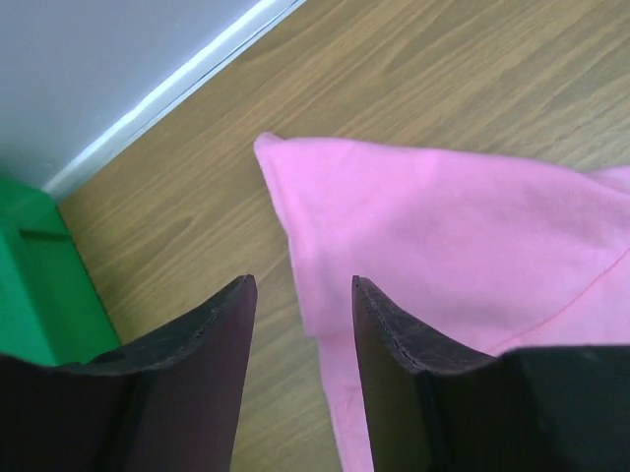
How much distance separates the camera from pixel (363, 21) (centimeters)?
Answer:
23.0 cm
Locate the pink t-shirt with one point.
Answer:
(443, 236)
